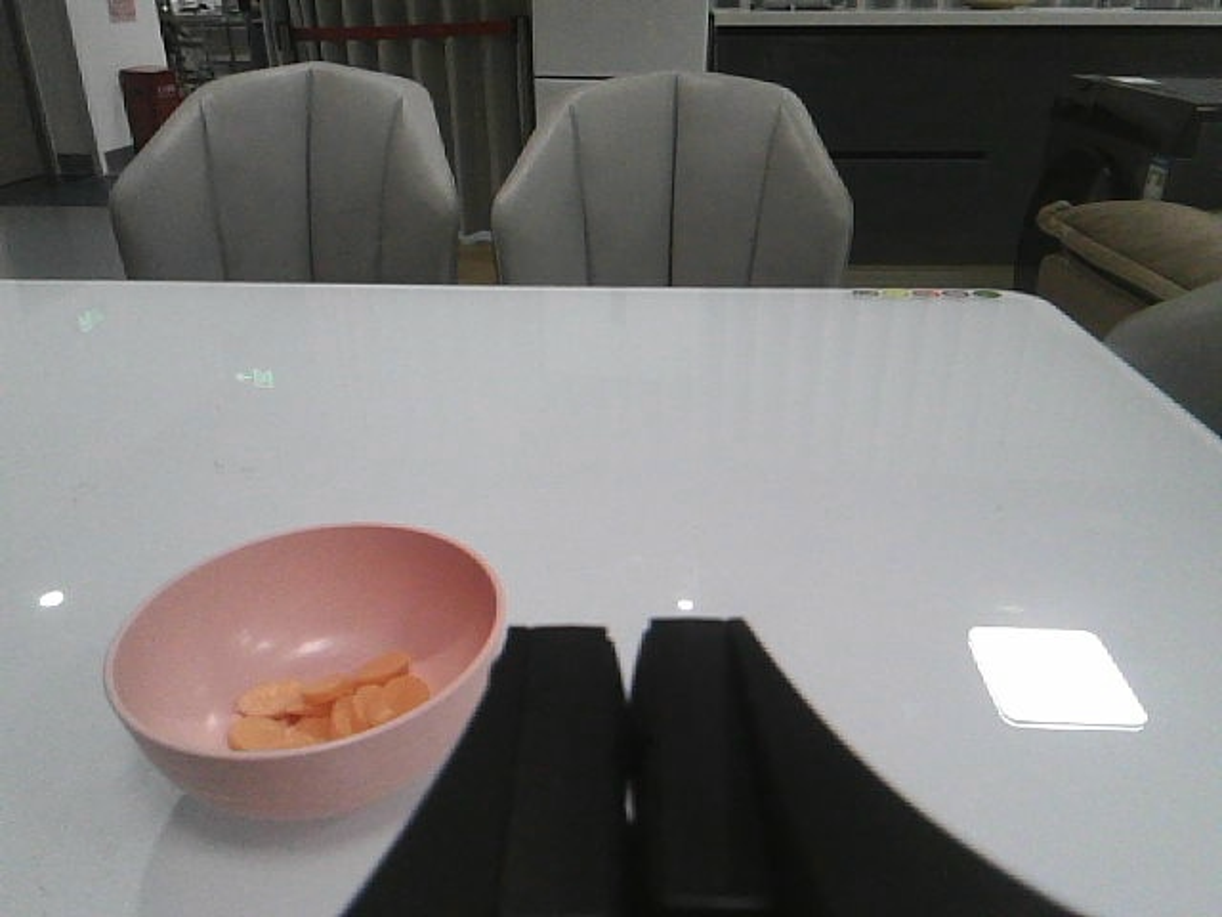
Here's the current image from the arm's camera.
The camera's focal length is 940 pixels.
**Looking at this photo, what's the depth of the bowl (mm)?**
388

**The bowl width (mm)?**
129

